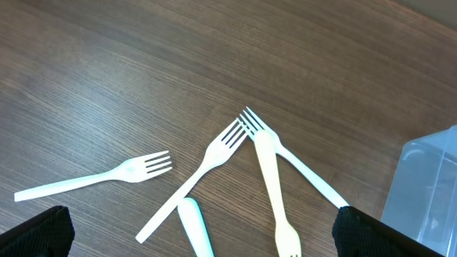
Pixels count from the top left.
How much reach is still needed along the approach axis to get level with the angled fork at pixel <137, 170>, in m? 0.182
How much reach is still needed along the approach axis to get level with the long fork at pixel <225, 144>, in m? 0.211
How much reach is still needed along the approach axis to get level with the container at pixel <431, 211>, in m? 0.127
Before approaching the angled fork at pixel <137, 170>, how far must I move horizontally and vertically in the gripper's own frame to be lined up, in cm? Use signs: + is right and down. -7.5, 11.3
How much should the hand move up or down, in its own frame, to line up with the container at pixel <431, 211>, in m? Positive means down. 0.120
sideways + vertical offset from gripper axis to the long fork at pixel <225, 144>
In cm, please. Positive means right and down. 2.3, 9.7
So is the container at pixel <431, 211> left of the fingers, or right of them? right
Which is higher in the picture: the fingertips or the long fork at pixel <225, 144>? the long fork at pixel <225, 144>
